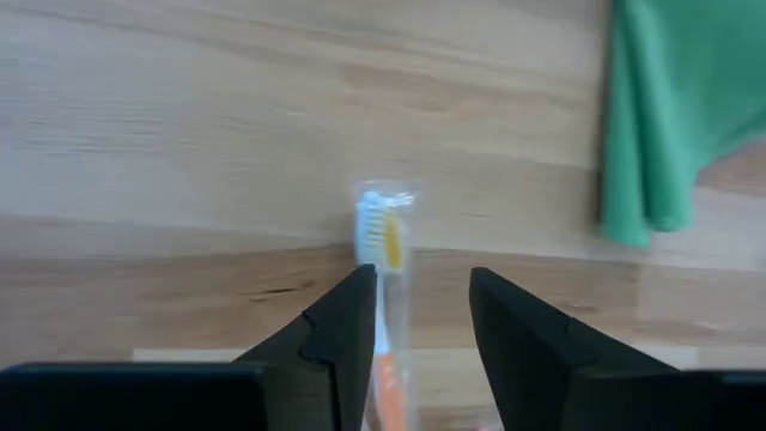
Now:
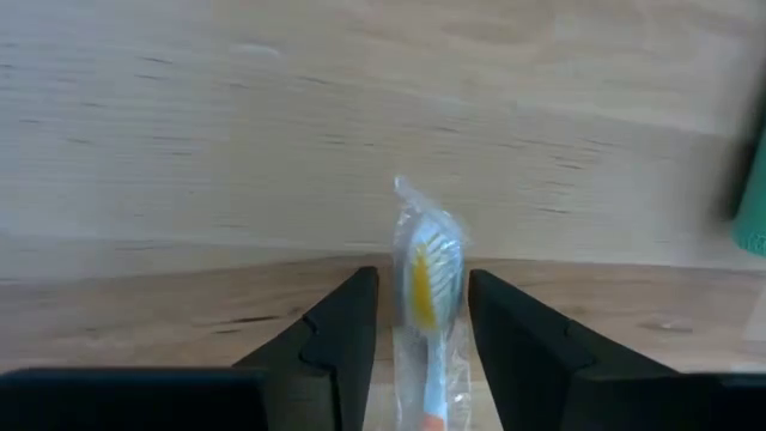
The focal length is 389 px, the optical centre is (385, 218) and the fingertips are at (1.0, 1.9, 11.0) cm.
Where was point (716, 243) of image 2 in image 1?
[594, 240]
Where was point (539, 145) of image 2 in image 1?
[459, 170]
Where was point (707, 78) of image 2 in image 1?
[561, 133]
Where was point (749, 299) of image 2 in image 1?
[632, 285]
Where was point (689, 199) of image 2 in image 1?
[568, 208]
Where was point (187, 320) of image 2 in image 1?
[214, 292]
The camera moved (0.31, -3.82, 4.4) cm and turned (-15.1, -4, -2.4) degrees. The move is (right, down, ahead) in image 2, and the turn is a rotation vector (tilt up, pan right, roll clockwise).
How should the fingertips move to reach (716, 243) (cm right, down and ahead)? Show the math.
In image 1: (594, 240)
Lens distortion: small
Corrected for the turn = (594, 240) rotated by (15.1, 4, 2.4) degrees = (636, 145)
Shift in y = 145 - 243 = -98 px
Pixels from centre = 145 - 218 = -73 px
Depth = (focal length × move down - pixels from centre × move ahead) / shift = (389 × (-3.82) - (-73) × 4.4) / (-98) = (-1485.98 - (-321.2)) / (-98) = -1164.78 / (-98) = 11.9 cm
Right of the camera ≈ 10.3 cm
Down from the camera ≈ 0.8 cm
From the fingertips = (right, down, depth) - fingertips = (10.3, 0.8, 11.9) - (1.0, 1.9, 11.0) = (9.3, -1.1, 0.9) cm
If I closed now, would that point be between the fingertips? no
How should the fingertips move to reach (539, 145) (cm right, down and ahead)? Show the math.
In image 1: (459, 170)
Lens distortion: small
Corrected for the turn = (459, 170) rotated by (15.1, 4, 2.4) degrees = (498, 62)
Shift in y = 62 - 145 = -83 px
Pixels from centre = 62 - 218 = -156 px
Depth = (focal length × move down - pixels from centre × move ahead) / shift = (389 × (-3.82) - (-156) × 4.4) / (-83) = (-1485.98 - (-686.4)) / (-83) = -799.58 / (-83) = 9.6 cm
Right of the camera = (x - centre x) × depth / focal length = (539 - 385) × 9.6 / 389 = 3.8 cm
Down from the camera = (y - centre y) × depth / focal length = (145 - 218) × 9.6 / 389 = -1.8 cm
From the fingertips = (right, down, depth) - fingertips = (3.8, -1.8, 9.6) - (1.0, 1.9, 11.0) = (2.8, -3.7, -1.4) cm
If I closed now, would that point be between the fingertips? no
